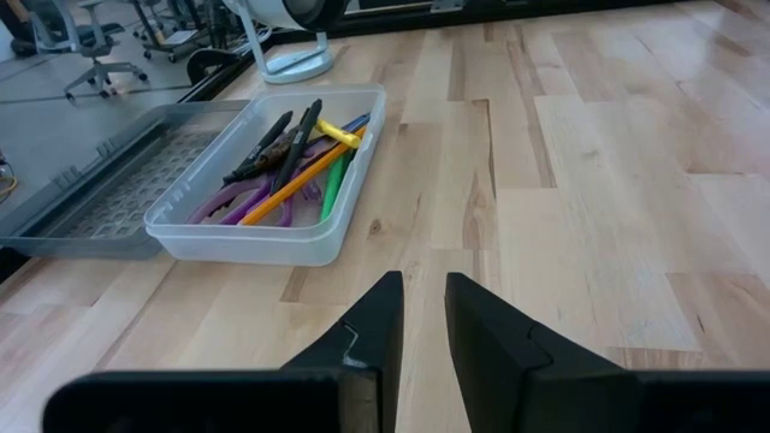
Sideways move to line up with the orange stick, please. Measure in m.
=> left by 0.104
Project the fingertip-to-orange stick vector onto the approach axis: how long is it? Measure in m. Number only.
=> 0.168
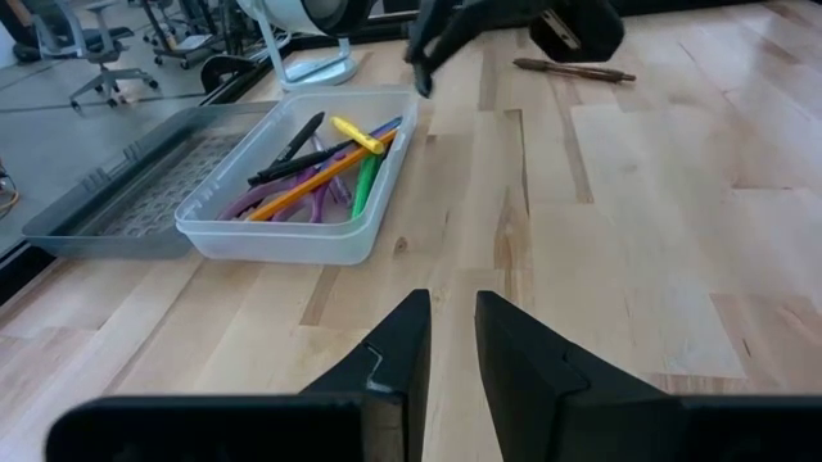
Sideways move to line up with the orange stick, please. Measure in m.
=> left by 0.065
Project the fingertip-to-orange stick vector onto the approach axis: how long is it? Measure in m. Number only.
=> 0.222
